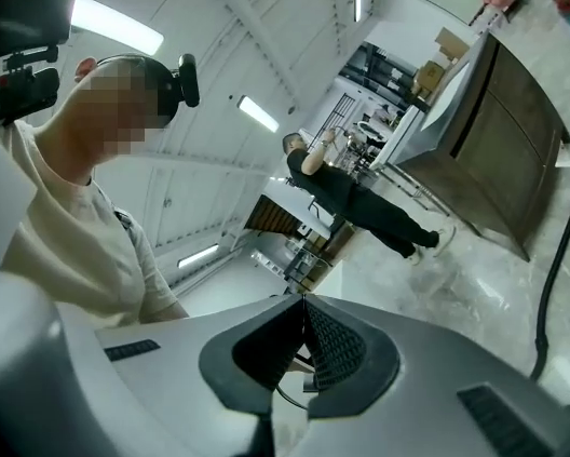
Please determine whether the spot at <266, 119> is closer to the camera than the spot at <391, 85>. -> yes
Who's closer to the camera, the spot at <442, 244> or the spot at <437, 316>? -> Going with the spot at <437, 316>.
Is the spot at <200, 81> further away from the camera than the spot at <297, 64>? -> no
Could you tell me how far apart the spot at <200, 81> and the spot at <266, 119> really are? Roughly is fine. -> I get 119cm.
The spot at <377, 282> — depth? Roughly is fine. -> Close to 153cm.
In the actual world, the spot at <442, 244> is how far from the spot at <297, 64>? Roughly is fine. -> Straight line: 347cm.
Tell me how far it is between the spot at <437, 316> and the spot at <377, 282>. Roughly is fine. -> Estimated: 88cm.
